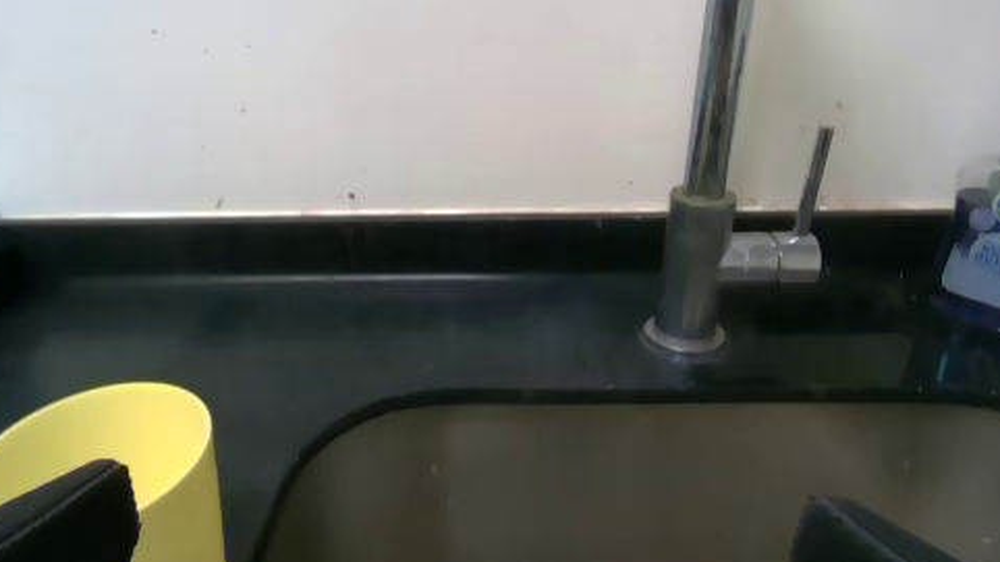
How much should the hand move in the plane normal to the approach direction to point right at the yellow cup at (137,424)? Shift 5.1 in to the left and 4.1 in down.
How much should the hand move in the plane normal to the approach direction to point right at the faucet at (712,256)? In the gripper's own frame, pointing the fingers straight at the faucet at (712,256) calls for a shift of 5.7 in to the right and 4.4 in down.
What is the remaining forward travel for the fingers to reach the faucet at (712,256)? About 11.8 in.
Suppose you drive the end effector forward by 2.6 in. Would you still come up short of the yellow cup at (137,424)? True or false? True
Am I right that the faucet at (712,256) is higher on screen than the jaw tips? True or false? True.
